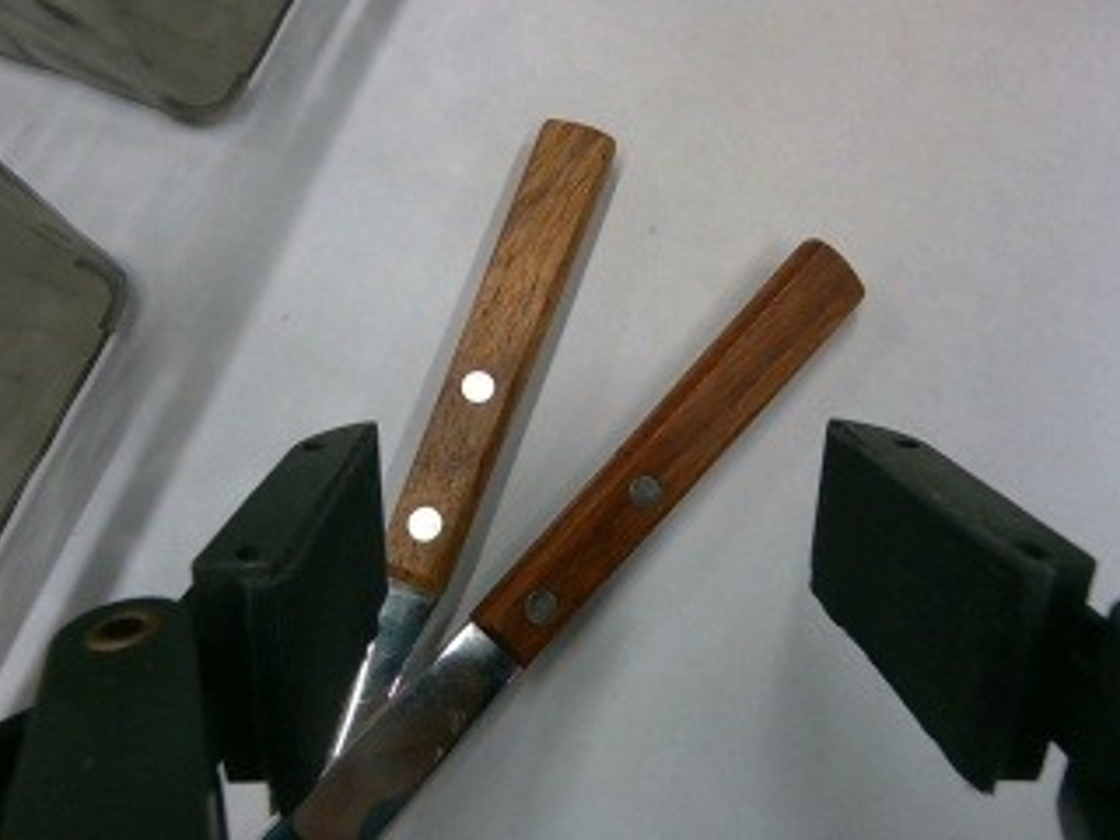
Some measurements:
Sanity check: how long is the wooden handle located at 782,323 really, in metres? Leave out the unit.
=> 0.096
